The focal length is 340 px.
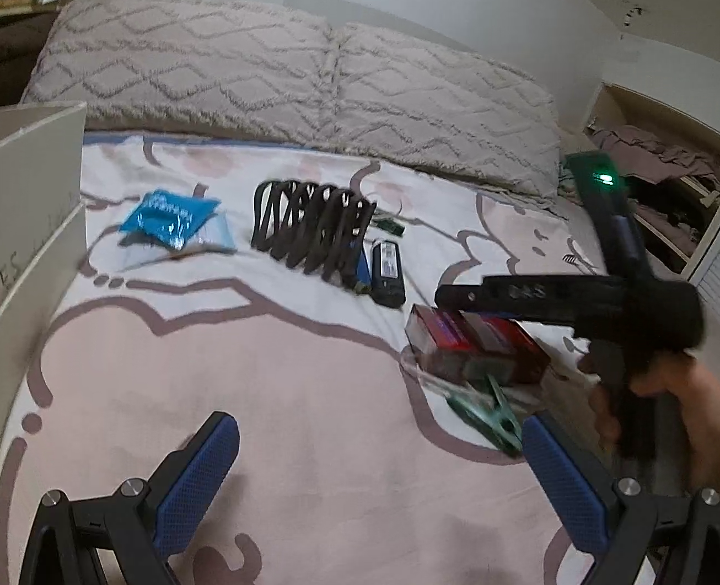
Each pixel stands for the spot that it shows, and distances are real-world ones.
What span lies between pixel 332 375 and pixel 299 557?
9.6cm

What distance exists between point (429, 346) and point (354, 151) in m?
0.518

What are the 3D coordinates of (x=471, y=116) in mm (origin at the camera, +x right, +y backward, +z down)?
(254, -687, -418)

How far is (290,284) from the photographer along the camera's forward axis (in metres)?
0.228

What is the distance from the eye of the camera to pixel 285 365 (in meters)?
0.173

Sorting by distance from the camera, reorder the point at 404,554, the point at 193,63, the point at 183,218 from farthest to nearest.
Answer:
the point at 193,63 > the point at 183,218 > the point at 404,554

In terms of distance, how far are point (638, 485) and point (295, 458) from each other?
12.9 centimetres

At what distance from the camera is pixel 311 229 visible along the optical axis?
0.249 metres

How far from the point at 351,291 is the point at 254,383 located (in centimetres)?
10.4

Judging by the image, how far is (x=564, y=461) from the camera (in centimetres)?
7.1

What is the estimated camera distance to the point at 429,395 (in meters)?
0.181

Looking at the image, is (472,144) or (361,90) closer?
(361,90)

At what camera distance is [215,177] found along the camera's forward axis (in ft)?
1.068

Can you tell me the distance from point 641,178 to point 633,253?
1342 millimetres

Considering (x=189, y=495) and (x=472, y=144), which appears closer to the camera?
(x=189, y=495)

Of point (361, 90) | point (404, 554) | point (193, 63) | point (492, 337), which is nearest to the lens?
point (404, 554)

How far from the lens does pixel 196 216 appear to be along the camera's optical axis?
23.6cm

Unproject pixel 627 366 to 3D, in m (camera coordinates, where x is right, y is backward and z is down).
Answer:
(0.131, -0.125, 0.034)

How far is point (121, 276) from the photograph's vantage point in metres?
0.192

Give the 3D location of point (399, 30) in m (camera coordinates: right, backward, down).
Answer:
(0.122, -0.906, -0.911)

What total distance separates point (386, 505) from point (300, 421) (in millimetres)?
55

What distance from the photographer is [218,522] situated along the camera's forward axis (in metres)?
0.100

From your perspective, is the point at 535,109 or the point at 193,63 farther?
the point at 535,109
